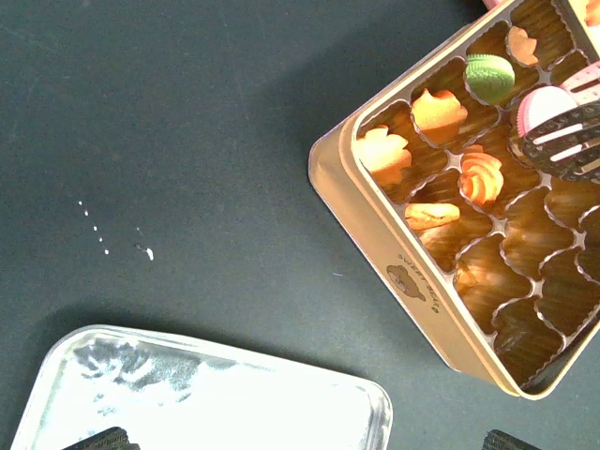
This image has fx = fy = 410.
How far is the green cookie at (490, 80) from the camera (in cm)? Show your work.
Physical span ≈ 2.6 cm
Opposite edges: (490, 55), (490, 103)
Span in the image = 103 − 55 = 48 px
Depth = focal length × physical span ÷ span in the image = 410 × 2.6 ÷ 48 = 22.2 cm
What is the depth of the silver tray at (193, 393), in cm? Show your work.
Physical span ≈ 17.8 cm
Opposite edges: (34, 387), (381, 387)
Span in the image = 381 − 34 = 347 px
Depth = focal length × physical span ÷ span in the image = 410 × 17.8 ÷ 347 = 21.0 cm
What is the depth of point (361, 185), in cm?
19.3
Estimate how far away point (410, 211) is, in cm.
21.1
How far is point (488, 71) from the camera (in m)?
0.226
